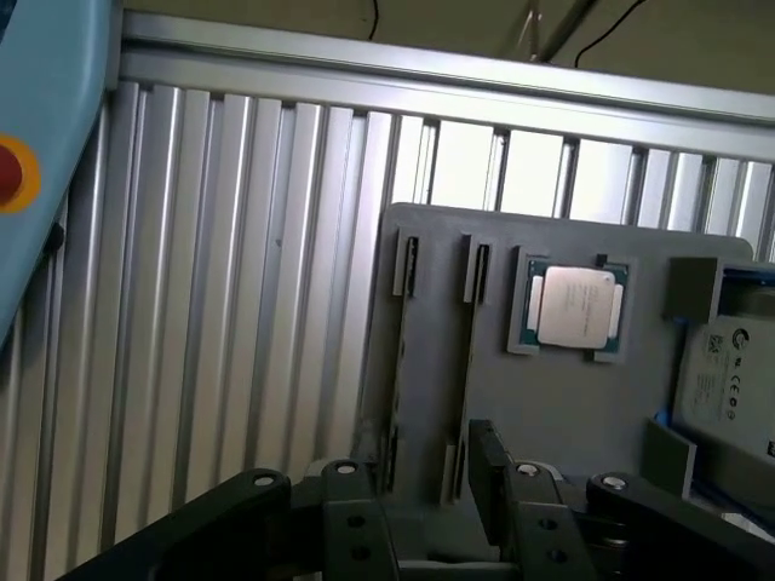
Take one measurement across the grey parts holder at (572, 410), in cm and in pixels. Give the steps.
Real size ≈ 17.4 cm
Opposite edges: (368, 348), (674, 381)
Size in pixels = √((674 - 368)² + (381 - 348)²) = 308 px
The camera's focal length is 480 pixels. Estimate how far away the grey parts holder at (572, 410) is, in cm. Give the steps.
Distance from the camera = focal length × real size / size in pixels = 480 × 17.4 / 308 = 27.1 cm
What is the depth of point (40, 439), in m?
0.275
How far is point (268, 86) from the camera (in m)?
0.262
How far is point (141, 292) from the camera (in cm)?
27.0
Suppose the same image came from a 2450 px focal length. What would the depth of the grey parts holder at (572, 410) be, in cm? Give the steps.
Distance from the camera = focal length × real size / size in pixels = 2450 × 17.4 / 308 = 138.4 cm
